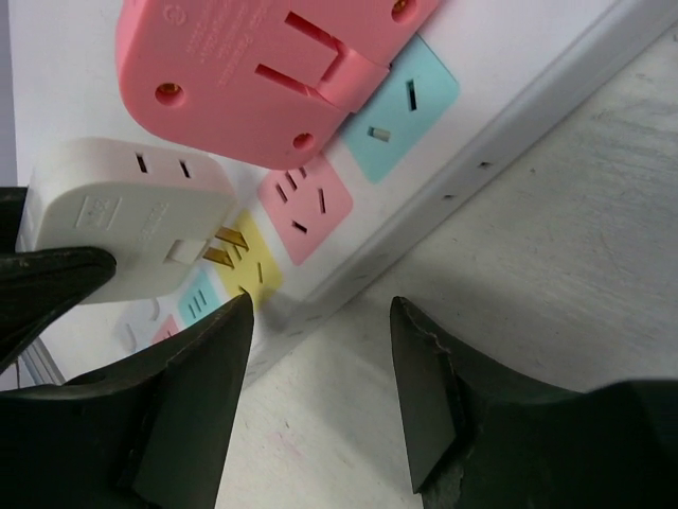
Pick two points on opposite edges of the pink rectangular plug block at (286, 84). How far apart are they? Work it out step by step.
Real span ≈ 6.0 cm
Edges: (120, 84), (377, 84)
Span in pixels = 377 − 120 = 257 px
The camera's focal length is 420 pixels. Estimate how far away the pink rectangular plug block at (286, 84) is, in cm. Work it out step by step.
Distance from the camera = focal length × real span / span in pixels = 420 × 6.0 / 257 = 9.8 cm
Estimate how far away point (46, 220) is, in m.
0.107
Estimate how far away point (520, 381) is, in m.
0.077
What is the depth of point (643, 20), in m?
0.087
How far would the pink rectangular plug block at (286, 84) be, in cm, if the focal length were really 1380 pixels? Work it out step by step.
Distance from the camera = focal length × real span / span in pixels = 1380 × 6.0 / 257 = 32.2 cm
